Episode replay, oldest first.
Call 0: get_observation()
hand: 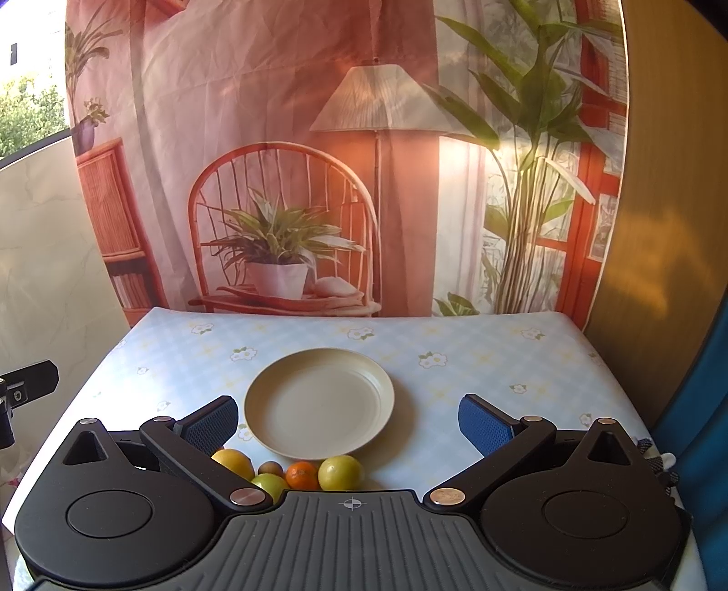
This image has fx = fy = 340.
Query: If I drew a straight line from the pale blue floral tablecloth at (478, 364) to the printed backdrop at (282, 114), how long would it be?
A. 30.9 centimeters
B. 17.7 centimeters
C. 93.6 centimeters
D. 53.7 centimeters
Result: D.
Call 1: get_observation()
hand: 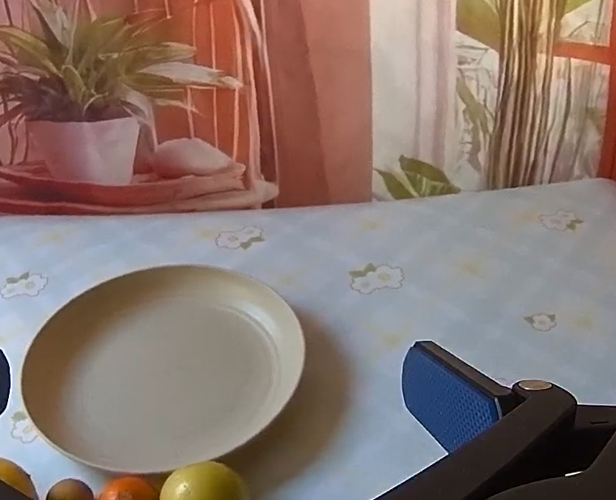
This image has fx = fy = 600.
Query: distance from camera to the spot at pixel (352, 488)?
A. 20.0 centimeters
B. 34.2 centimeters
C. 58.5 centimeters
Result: B.
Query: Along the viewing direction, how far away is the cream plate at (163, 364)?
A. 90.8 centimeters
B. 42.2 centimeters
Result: B.
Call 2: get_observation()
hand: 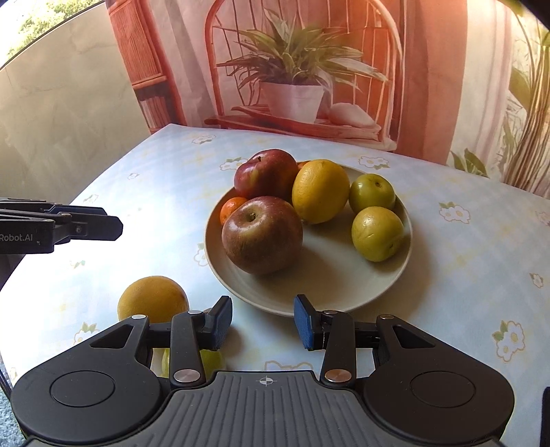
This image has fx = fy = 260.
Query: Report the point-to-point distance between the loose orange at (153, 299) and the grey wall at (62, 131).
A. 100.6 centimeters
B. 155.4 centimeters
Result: A.
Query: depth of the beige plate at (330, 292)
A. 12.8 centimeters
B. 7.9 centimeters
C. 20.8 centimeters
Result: C.
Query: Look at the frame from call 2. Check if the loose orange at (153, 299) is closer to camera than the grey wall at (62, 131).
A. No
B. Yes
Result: B.
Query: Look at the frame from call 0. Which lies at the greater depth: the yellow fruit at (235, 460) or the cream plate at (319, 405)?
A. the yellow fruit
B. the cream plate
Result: B.
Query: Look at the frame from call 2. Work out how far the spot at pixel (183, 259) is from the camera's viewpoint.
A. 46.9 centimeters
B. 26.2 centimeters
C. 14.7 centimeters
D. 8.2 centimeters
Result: B.
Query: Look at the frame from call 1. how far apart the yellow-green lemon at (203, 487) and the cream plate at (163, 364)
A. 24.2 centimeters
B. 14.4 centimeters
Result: B.
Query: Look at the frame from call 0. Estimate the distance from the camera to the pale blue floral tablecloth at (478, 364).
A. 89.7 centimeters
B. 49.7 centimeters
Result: B.
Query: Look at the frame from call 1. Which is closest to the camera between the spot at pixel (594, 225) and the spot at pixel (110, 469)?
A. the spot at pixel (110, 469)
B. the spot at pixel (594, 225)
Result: A.
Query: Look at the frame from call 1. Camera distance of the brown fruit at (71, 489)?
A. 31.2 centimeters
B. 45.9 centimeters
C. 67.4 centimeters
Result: A.
